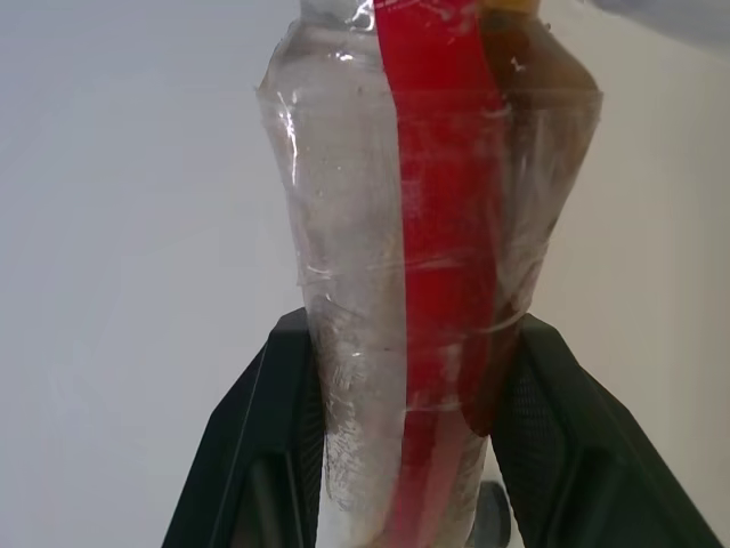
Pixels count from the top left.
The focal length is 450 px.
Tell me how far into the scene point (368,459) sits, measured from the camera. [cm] 8.0 centimeters
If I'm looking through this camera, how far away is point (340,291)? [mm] 65 millimeters
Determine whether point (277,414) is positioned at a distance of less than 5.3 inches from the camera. Yes
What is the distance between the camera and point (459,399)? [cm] 7.2 centimeters
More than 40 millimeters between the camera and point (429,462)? Yes
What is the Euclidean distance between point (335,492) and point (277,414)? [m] 0.044 meters
